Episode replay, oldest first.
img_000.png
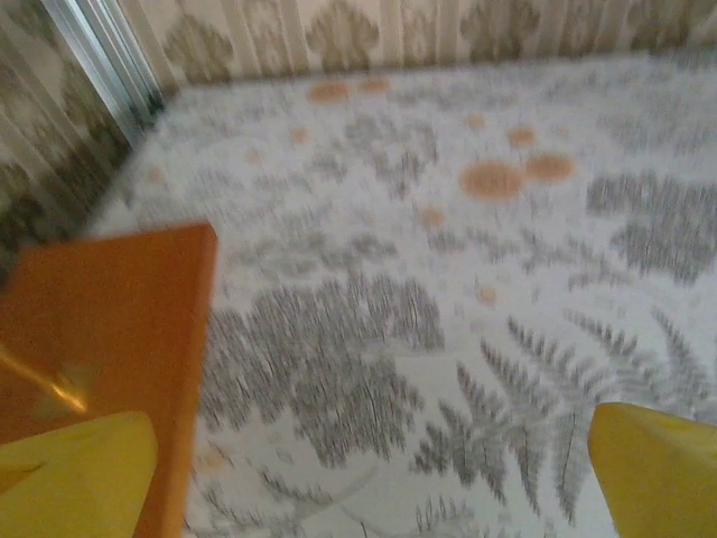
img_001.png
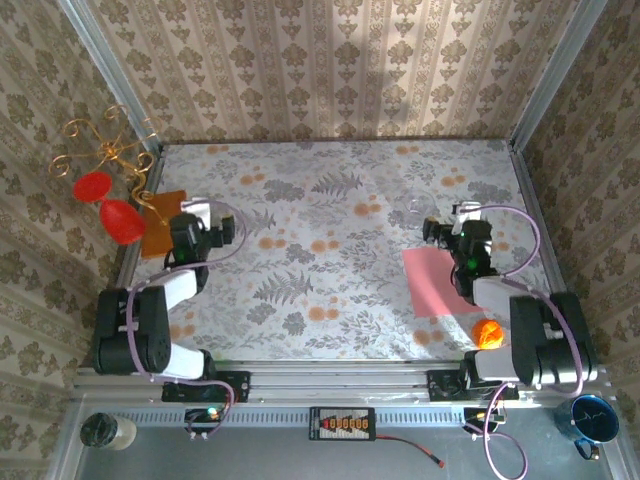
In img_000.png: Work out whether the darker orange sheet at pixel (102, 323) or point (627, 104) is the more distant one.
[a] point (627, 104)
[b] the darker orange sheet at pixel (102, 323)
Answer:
a
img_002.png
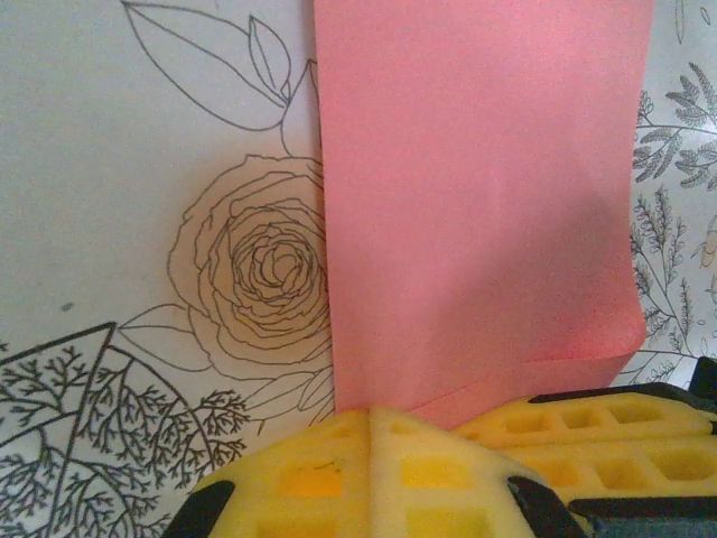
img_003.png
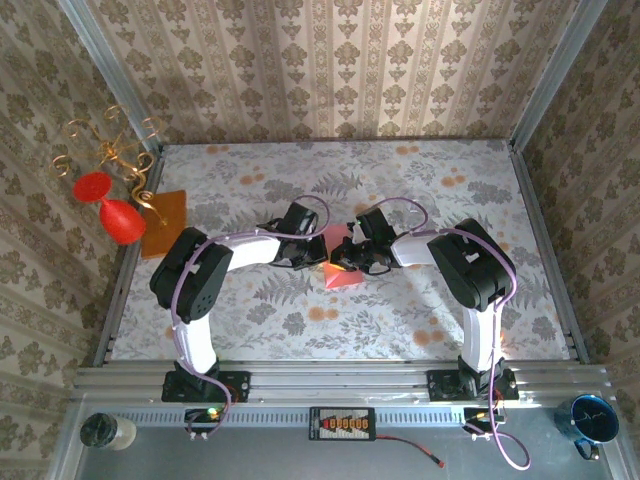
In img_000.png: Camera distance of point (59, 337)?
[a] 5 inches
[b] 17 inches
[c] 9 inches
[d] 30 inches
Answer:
c
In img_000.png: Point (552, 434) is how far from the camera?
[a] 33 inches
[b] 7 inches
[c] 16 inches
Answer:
b
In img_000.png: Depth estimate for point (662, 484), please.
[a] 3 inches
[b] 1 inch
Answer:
a
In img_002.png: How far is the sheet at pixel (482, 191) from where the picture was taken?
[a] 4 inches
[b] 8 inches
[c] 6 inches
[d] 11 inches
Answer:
a
